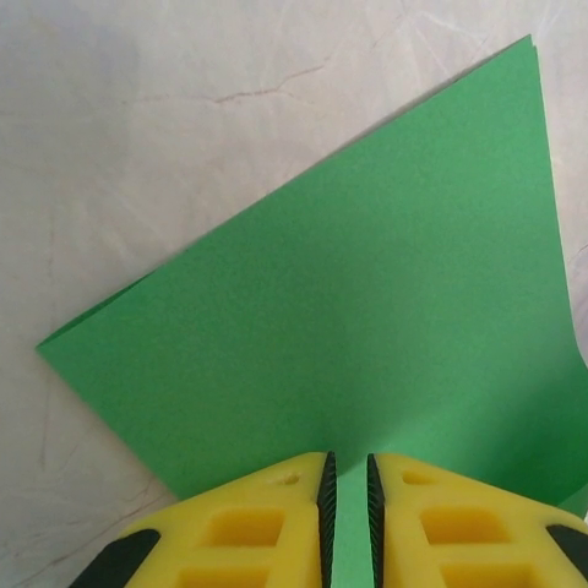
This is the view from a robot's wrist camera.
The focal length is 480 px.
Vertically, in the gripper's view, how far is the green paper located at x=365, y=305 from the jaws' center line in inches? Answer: 1.3 up
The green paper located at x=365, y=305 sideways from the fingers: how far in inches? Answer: 0.1 to the right
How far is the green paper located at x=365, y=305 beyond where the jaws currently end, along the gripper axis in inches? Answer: 0.4
